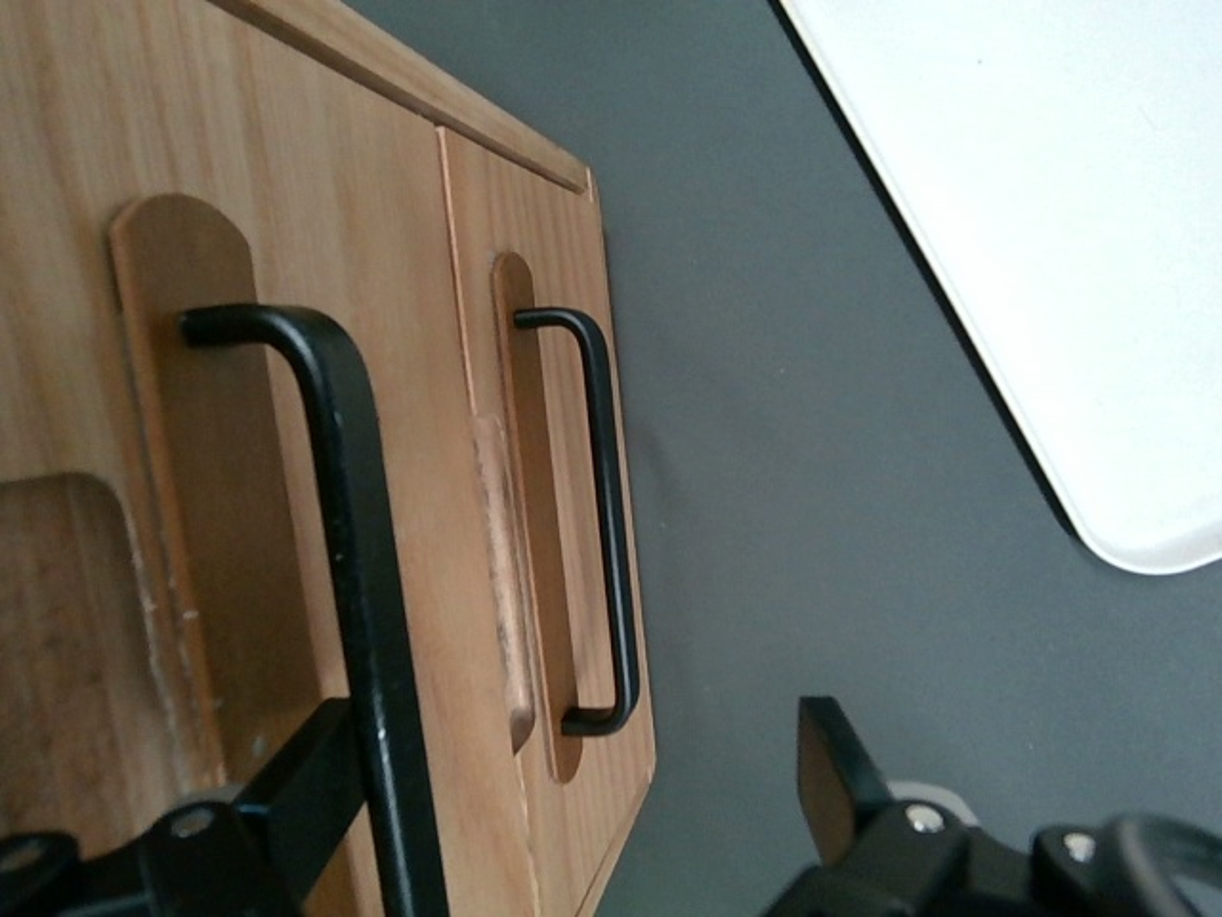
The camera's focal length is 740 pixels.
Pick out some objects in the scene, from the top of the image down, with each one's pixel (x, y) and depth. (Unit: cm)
- white tray: [1056, 165]; 33.3 cm
- wooden cabinet: [168, 621]; 13.0 cm

